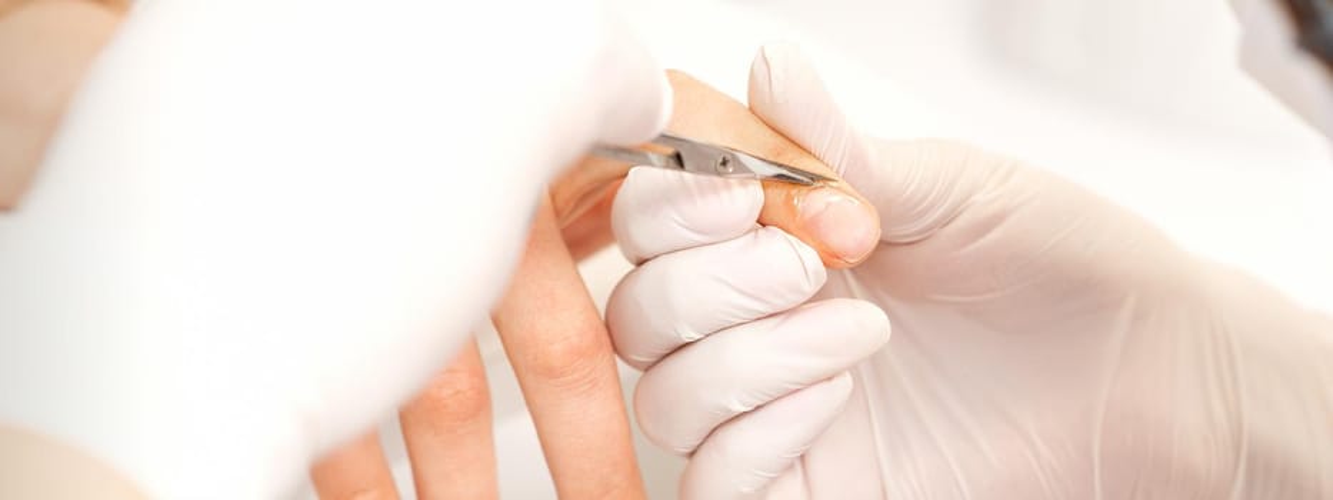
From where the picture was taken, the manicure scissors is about 270 millimeters away.
